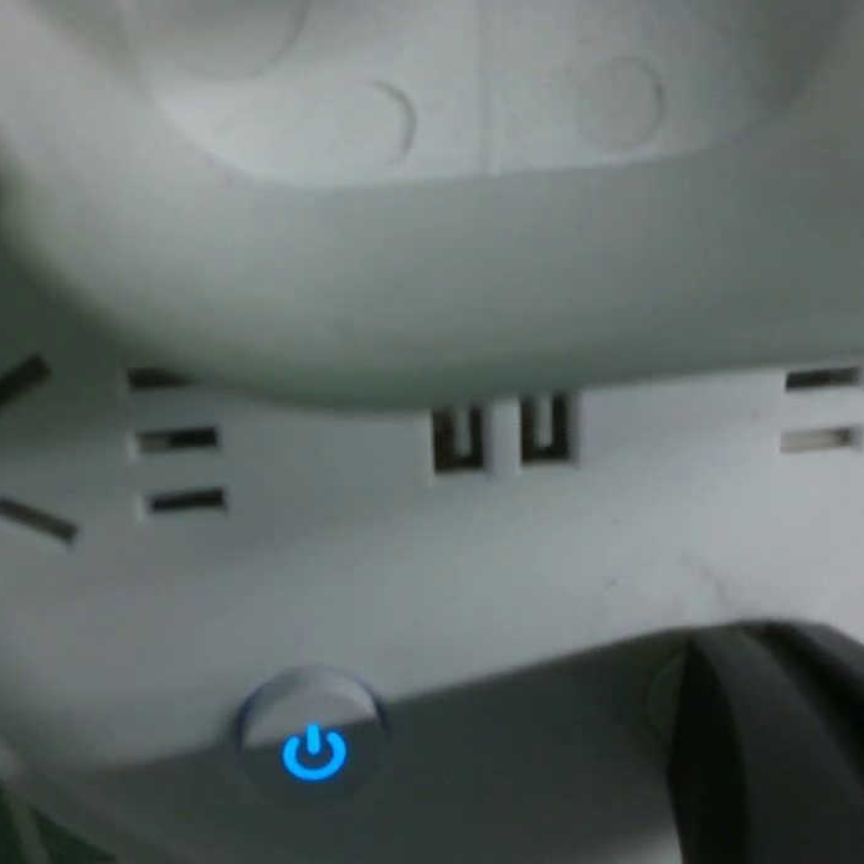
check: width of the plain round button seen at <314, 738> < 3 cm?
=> Yes
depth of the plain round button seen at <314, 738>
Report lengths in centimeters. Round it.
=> 11
